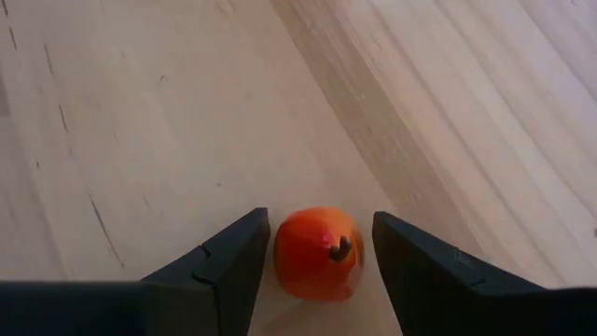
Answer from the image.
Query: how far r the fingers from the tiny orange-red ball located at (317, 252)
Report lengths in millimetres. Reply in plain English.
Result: From the fingertips, the distance to the tiny orange-red ball located at (317, 252) comes to 23 mm.
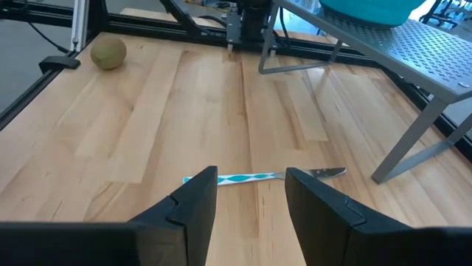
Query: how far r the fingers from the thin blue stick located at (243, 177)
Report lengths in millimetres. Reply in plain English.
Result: From the fingertips, the distance to the thin blue stick located at (243, 177) comes to 198 mm.
